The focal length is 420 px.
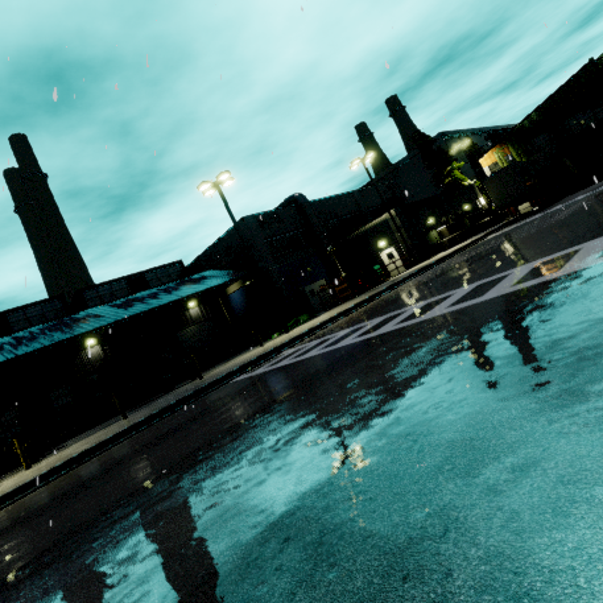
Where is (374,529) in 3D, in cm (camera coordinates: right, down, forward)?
(41, 133, 266)

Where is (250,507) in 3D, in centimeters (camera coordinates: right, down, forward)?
(-47, 176, 375)

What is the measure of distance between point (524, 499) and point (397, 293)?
57.6ft

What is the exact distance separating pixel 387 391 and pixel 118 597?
340 cm

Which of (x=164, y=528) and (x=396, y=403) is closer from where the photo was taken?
(x=164, y=528)

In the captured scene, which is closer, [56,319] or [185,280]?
[56,319]

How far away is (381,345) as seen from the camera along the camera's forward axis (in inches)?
338

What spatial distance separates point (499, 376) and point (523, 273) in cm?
590

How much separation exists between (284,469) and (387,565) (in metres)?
2.09

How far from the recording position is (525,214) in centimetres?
4025

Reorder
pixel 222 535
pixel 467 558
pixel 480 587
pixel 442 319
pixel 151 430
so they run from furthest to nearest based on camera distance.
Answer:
pixel 151 430 > pixel 442 319 > pixel 222 535 > pixel 467 558 > pixel 480 587

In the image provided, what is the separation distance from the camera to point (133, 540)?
4.19 metres

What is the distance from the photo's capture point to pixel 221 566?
118 inches

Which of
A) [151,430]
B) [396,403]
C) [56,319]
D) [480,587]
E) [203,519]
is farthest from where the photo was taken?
[56,319]

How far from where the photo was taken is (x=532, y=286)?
24.6ft

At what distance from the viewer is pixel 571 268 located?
753cm

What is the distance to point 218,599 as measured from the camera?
2.63 m

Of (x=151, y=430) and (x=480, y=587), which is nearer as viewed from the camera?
(x=480, y=587)

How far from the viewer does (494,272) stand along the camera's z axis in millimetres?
11556

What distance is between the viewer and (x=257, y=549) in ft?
9.86

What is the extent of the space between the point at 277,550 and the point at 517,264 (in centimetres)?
1007

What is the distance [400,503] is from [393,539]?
1.11ft

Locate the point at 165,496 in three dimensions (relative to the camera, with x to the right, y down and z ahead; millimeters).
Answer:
(-1669, 2344, 5138)
